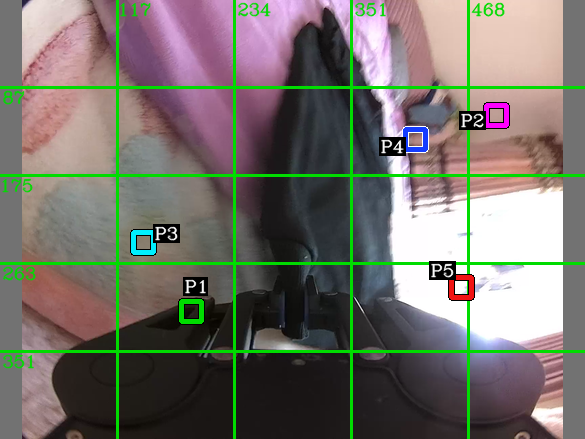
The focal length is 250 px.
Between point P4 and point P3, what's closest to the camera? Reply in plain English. When point P4 and point P3 are compared by distance to the camera, the closer is point P3.
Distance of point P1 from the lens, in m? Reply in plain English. The range from the camera to point P1 is 0.08 meters.
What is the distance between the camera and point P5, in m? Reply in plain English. The scene depth at point P5 is 2.48 meters.
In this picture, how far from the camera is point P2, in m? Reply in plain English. Judging by eye, point P2 is 2.03 meters from the camera.
